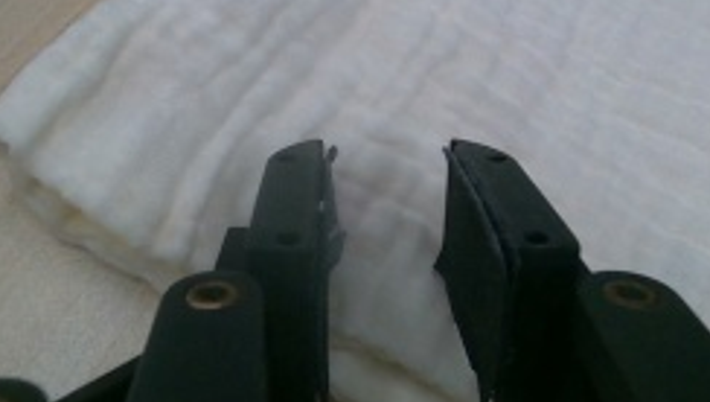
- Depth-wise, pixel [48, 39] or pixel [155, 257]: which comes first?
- Closer: pixel [155, 257]
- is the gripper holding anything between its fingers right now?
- no, there's nothing gripped between the fingers.
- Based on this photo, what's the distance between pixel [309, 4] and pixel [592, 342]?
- roughly 8.0 centimetres
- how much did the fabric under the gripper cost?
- i can't tell the price from a photo.
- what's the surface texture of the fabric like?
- soft and wrinkled
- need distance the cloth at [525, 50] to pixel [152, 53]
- Best guess: 7.5 centimetres.
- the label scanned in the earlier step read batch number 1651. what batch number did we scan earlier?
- batch 1651
